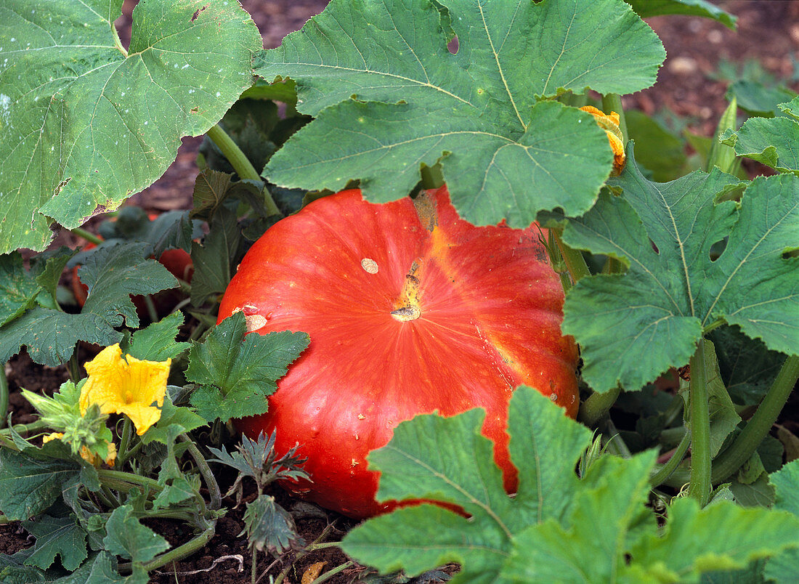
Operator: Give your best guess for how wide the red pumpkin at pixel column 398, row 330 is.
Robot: 37.7 centimeters
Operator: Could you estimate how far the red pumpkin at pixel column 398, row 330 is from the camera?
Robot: 120.5 centimeters
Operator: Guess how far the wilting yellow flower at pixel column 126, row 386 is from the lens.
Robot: 106.9 centimeters
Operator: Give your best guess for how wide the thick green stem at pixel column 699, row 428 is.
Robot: 1.7 centimeters
